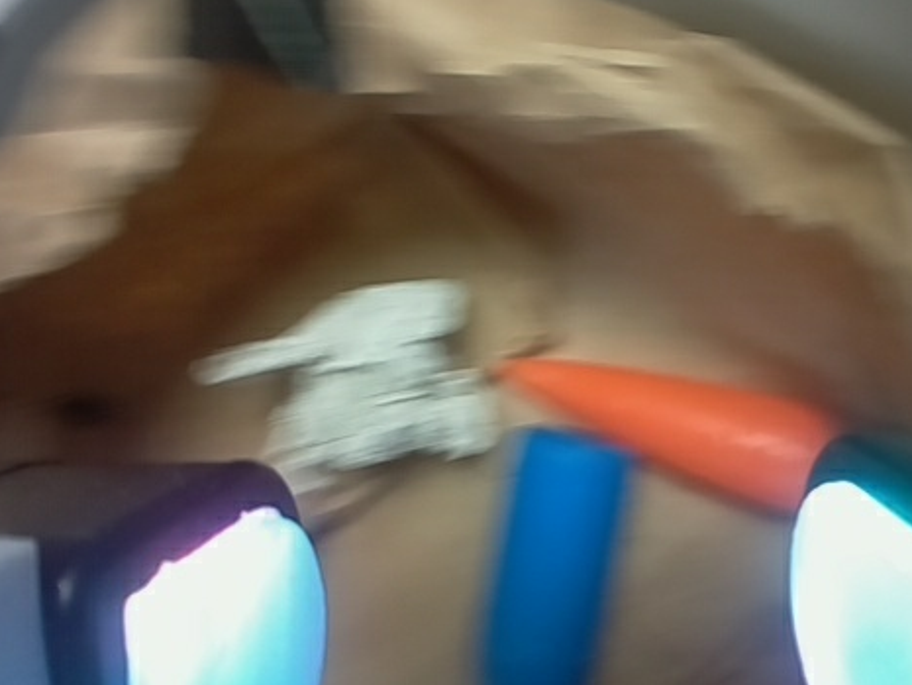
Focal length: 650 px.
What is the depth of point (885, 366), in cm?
16.5
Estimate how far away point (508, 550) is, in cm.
17.5
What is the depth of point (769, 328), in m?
0.19
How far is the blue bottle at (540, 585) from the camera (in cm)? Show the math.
True size ≈ 3.2 cm
Edges: (493, 576), (609, 598)
Apparent size = √((609 - 493)² + (598 - 576)²) = 118 px
Distance = focal length · true size / apparent size = 650 · 3.2 / 118 = 17.6 cm
